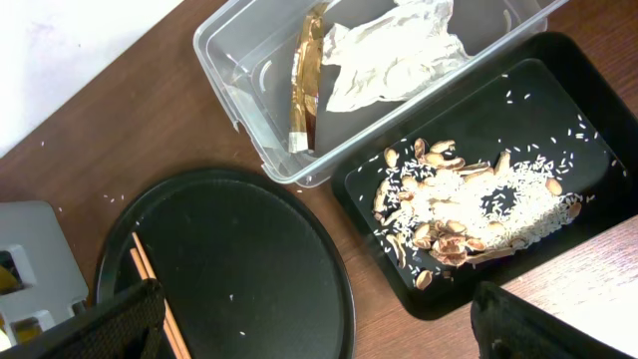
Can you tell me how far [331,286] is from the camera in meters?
0.381

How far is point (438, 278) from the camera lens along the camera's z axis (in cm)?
35.9

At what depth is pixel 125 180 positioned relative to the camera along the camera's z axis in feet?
1.531

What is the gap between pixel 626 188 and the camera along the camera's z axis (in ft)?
1.050

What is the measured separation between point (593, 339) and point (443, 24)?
1.205 ft

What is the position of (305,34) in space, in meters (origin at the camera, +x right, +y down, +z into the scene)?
(-0.012, -0.163, 0.365)

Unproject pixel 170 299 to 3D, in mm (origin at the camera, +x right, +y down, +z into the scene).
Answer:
(-197, 164, 436)

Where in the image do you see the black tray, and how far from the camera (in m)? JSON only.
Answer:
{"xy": [598, 120], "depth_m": 0.324}

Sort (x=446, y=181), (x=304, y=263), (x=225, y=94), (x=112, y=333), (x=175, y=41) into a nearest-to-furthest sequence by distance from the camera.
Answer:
(x=112, y=333)
(x=225, y=94)
(x=446, y=181)
(x=304, y=263)
(x=175, y=41)

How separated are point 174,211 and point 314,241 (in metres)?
0.200

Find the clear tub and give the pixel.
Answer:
(224, 74)

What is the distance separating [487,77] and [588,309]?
0.855 ft

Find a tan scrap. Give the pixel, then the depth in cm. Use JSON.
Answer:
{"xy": [307, 84], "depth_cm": 37.6}

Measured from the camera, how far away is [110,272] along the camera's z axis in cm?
45.7

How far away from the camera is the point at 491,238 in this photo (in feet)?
1.135

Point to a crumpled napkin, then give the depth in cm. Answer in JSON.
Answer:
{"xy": [389, 50], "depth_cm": 36.1}

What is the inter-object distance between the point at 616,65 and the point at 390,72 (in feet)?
0.742

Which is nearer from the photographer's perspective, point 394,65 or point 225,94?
point 225,94

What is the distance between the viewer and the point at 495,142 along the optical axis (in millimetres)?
350

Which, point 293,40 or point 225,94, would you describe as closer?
point 225,94

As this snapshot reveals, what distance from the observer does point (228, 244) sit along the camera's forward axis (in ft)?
1.370
